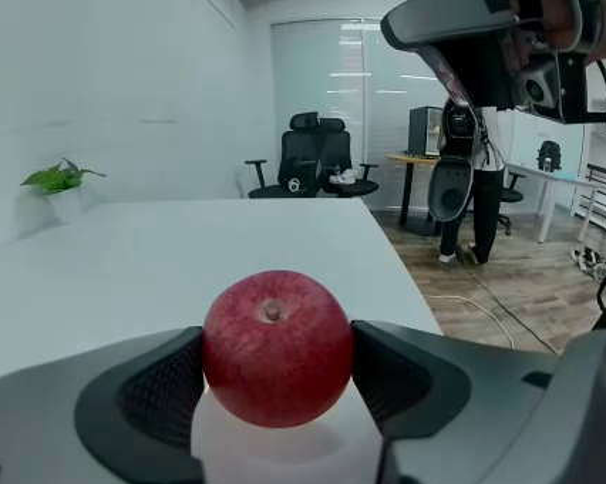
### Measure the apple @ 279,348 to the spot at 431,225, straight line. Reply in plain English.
Taking depth into account, the apple @ 279,348 and the spot at 431,225 are 2.65 m apart.

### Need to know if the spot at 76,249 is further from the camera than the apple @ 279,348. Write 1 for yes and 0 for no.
1

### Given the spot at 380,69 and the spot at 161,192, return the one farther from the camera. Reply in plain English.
Out of the spot at 380,69 and the spot at 161,192, the one further from the camera is the spot at 380,69.

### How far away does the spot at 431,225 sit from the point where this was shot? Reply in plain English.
The spot at 431,225 sits 2.27 m from the camera.

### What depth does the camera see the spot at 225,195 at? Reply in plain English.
The distance from the camera to the spot at 225,195 is 1.76 m.

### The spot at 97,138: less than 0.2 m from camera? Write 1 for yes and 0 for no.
0

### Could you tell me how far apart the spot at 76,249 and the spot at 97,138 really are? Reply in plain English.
In the real scene, the spot at 76,249 and the spot at 97,138 are separated by 0.57 m, point to point.

